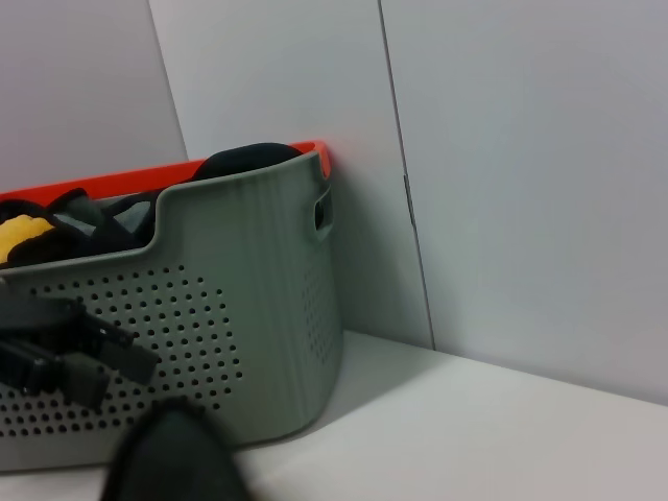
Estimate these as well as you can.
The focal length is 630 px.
nearer to lens (the box at (251, 283) / point (321, 78)): The box at (251, 283)
point (94, 267) camera depth: 41.3 cm
point (537, 37) observed depth: 40.1 cm
closer to camera (point (577, 119) vs point (151, 75)): Point (577, 119)
point (449, 406) observed depth: 47.0 cm
point-to-point distance point (94, 267)–the box at (251, 283): 10.1 cm
distance from point (449, 406) to point (577, 119): 22.1 cm
